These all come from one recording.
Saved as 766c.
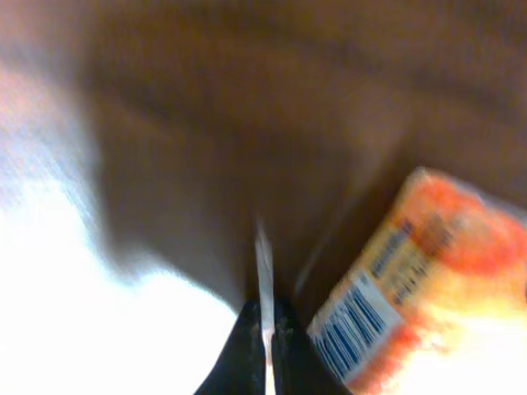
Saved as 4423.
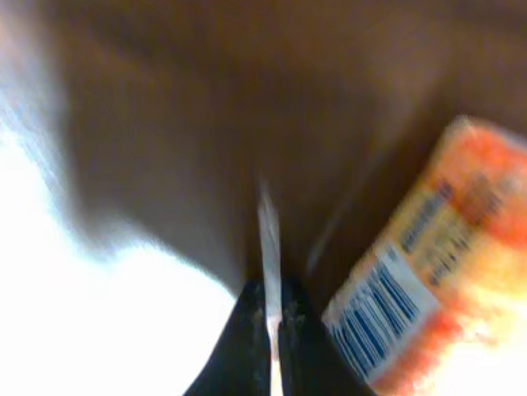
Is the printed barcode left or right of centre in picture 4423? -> Right.
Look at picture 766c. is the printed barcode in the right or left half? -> Right.
